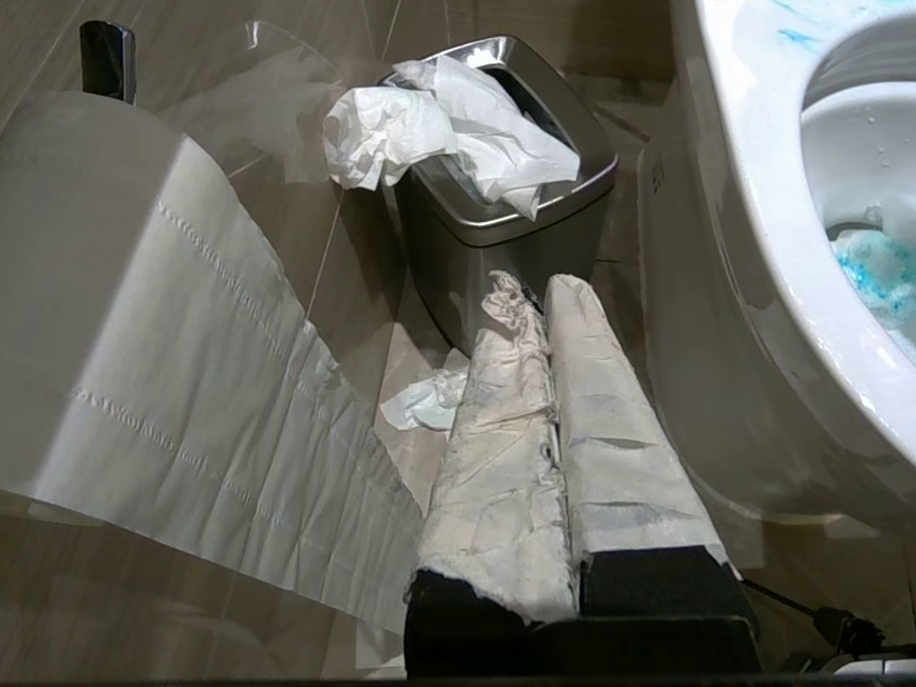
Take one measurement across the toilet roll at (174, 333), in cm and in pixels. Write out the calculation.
Real span ≈ 9.1 cm
Endpoints: (114, 525), (224, 176)
Apparent span = √((224 − 114)² + (525 − 176)²) = 366 px
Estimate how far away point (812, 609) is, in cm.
59.7
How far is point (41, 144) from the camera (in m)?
0.144
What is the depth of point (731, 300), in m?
0.475
